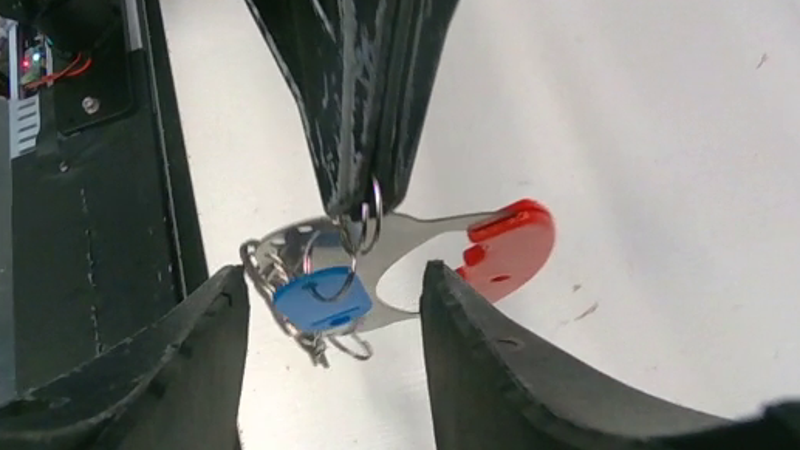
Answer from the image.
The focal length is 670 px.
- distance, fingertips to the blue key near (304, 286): 0.8 inches
